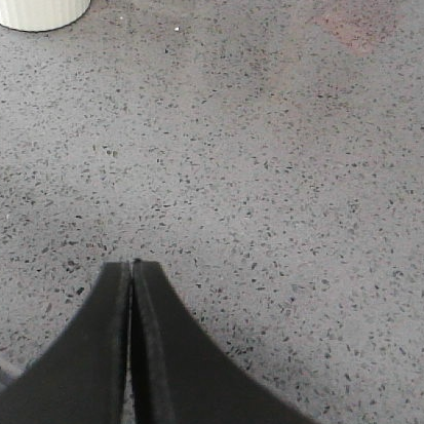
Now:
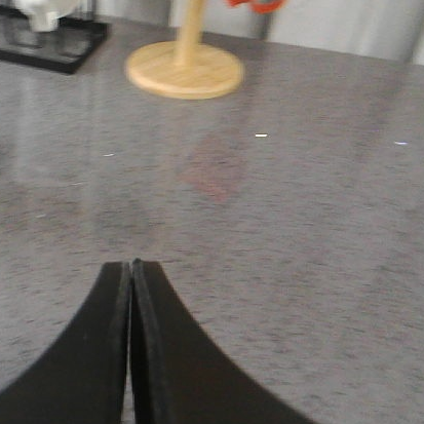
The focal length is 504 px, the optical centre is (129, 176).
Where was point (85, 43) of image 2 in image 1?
out of view
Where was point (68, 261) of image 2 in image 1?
[198, 81]
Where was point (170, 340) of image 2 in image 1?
on the gripper
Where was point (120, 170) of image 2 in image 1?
out of view
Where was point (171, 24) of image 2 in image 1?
out of view
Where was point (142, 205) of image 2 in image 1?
[280, 37]
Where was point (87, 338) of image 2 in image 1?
on the gripper
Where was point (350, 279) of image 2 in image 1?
out of view
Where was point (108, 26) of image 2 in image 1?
out of view
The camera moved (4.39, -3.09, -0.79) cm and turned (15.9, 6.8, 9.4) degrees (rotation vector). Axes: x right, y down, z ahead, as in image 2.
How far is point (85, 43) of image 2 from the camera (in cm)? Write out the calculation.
Match in image 1: out of view, so can't triangulate
Depth by eye ≈ 63.1 cm
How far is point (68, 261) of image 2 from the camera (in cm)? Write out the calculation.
Match in image 1: (198, 81)
Lens distortion: small
Corrected for the turn = (198, 81) rotated by (-15.9, -6.8, -9.4) degrees = (132, 217)
Parallax in x = 132 - 68 = 64 px
Pixels from centre = 132 - 129 = 3 px
Depth = (focal length * move right - pixels from centre * move ahead) / parallax = (504 * 4.39 - 3 * (-0.79)) / 64 = (2212.56 - (-2.37)) / 64 = 2214.93 / 64 = 34.6 cm
